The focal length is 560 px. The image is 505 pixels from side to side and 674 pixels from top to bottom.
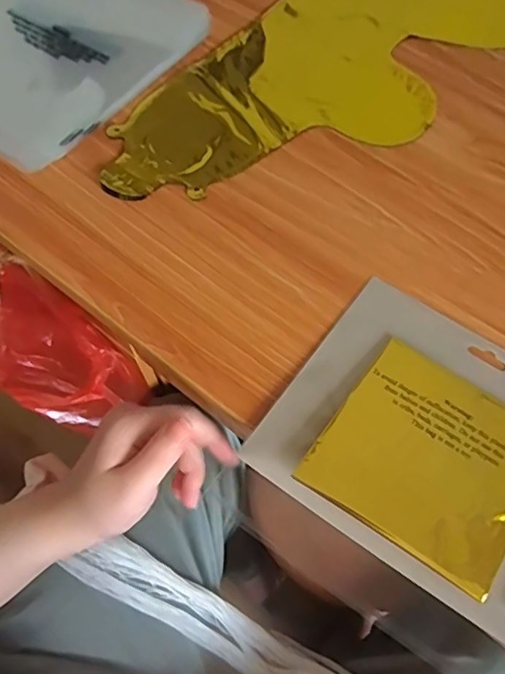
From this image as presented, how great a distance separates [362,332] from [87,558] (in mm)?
320

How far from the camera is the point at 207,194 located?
1.429ft

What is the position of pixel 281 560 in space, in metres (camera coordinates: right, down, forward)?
(0.033, 0.254, 0.613)

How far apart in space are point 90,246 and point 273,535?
38.1cm

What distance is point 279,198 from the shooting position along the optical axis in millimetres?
431

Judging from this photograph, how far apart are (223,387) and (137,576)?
9.51 inches

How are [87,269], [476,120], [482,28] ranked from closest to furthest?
[87,269], [476,120], [482,28]

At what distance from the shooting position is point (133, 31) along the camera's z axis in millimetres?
507

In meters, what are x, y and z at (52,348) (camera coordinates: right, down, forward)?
(-0.218, 0.014, 0.626)

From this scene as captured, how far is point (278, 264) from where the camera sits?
399mm

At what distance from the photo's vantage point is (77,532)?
1.173 feet

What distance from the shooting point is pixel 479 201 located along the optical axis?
16.83 inches

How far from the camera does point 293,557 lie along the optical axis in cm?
60.8

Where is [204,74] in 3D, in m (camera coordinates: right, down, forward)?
(-0.040, -0.223, 0.496)

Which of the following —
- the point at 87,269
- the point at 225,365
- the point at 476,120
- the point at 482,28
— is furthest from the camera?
the point at 482,28

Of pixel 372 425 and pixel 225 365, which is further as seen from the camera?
pixel 225 365

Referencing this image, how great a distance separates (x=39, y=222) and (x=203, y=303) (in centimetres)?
14.6

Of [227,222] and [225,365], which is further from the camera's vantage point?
[227,222]

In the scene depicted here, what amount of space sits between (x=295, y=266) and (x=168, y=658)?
0.367 metres

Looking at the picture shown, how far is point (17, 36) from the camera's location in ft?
1.669

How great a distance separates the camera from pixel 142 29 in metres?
0.507

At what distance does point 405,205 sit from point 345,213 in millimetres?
48

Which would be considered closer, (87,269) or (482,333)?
(482,333)
